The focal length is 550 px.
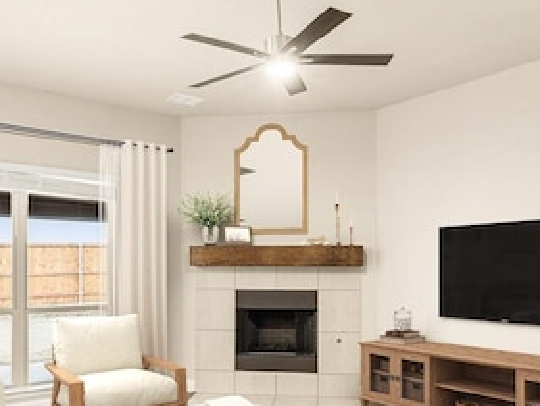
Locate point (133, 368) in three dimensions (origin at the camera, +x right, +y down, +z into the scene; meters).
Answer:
(-1.05, 1.28, 4.10)

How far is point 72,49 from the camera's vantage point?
375 cm

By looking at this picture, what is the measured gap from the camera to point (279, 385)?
4827 mm

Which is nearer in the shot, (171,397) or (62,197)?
(171,397)

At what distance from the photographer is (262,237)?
16.8 ft

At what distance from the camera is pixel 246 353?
4.97m

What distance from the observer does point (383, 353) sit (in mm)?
4259

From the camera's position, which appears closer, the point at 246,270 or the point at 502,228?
the point at 502,228

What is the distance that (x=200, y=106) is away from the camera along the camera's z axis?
501 cm

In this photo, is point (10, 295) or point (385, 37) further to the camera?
point (10, 295)

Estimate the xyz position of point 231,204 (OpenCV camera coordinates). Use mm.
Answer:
(-361, 41, 5147)

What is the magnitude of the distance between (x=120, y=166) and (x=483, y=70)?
298cm

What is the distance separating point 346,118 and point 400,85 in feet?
2.45

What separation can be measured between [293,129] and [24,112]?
89.6 inches

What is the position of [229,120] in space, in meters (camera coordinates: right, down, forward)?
(-0.38, -0.73, 5.25)

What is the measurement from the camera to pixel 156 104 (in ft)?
16.2

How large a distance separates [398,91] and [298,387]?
8.72 feet

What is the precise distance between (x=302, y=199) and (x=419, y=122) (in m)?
1.19

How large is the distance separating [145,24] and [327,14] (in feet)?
4.64

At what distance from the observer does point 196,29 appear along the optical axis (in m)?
3.44

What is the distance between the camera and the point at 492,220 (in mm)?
4194
